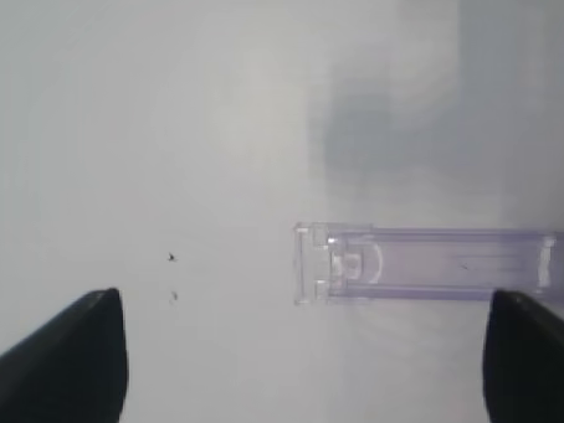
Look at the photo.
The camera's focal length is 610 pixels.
- Camera-to-spot at <327, 98> range? [inches]
= 10.6
- So how far away from us is the spot at <396, 211> in this picture? [inches]
= 11.0
- Distance of the spot at <380, 123> from the lens? [inches]
= 10.6
- How much is the distance from the spot at <136, 333> to the spot at <385, 51>? [inches]
= 7.4
- Tell me the distance from the viewpoint to the spot at <136, 333>. [inches]
= 12.5
- Is the spot at <174, 21> at less than 5in from the camera?
= nope
- Range to the spot at <90, 67>? [inches]
= 11.2
